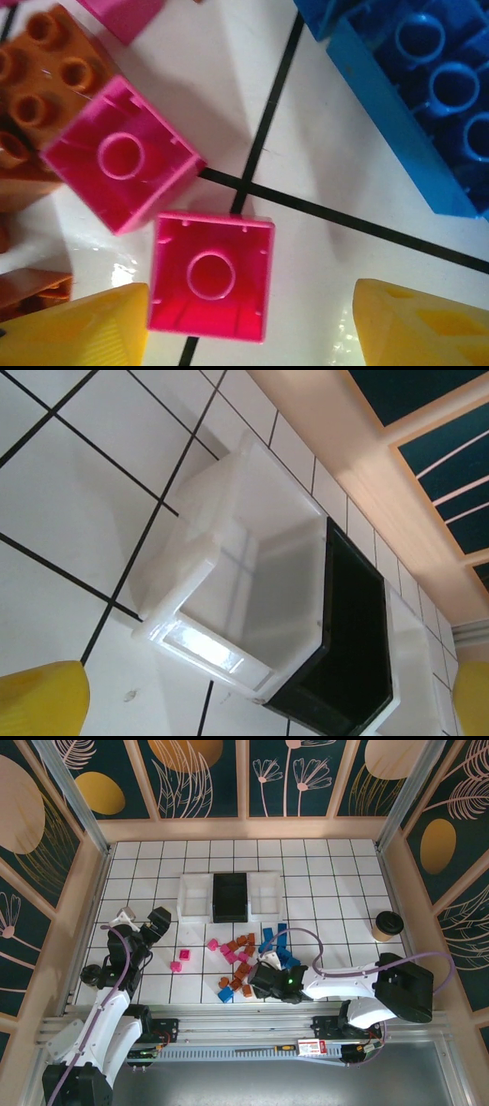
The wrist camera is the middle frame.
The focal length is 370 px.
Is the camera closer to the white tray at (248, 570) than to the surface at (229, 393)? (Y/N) Y
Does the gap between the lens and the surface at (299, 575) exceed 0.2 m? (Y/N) Y
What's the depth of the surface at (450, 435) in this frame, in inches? 21.3 in
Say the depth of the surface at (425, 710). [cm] 42.0 cm
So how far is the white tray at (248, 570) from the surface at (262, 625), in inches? 2.6 in
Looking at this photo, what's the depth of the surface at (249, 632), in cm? 32.6 cm
